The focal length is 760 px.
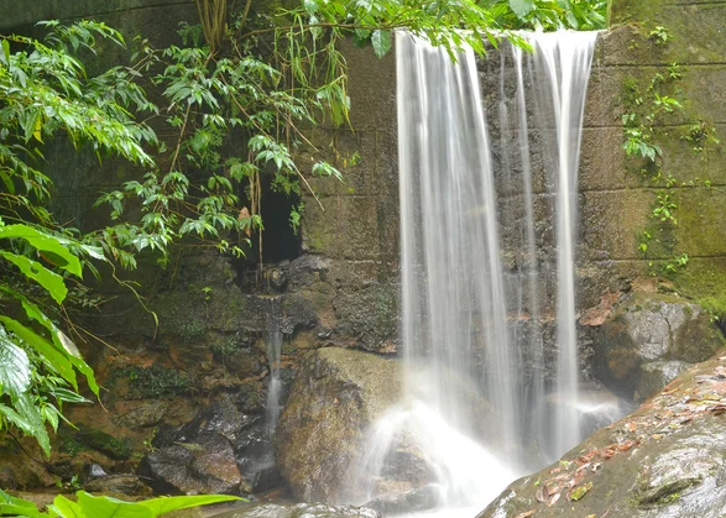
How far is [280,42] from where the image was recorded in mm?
6373

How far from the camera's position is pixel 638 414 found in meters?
4.36

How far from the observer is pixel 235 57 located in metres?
6.06

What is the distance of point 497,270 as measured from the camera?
6414mm

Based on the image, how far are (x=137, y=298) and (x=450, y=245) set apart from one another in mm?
2599

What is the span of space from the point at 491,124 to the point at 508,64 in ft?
1.74

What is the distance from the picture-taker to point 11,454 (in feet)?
17.7

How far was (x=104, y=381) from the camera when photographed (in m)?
6.13

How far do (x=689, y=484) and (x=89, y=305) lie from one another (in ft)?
15.3

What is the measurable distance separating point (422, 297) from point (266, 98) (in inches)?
80.4

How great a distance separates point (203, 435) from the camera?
5.94 m

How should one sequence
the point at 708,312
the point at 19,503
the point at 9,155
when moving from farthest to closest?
the point at 708,312 → the point at 9,155 → the point at 19,503

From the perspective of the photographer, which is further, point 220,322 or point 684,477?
point 220,322

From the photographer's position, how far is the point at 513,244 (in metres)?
6.50

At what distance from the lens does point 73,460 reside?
18.6 ft

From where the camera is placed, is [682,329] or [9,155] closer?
[9,155]

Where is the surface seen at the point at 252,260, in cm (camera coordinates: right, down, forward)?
(-94, 1, 655)

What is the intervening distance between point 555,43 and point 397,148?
1682 mm

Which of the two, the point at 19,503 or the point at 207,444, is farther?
the point at 207,444

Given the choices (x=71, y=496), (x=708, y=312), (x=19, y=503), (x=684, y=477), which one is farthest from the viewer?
(x=708, y=312)

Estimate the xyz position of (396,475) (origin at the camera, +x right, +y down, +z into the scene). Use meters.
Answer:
(0.23, 1.50, 5.30)

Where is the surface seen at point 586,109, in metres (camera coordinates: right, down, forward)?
(1.94, -1.30, 6.60)

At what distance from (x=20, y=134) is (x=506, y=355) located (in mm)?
4213
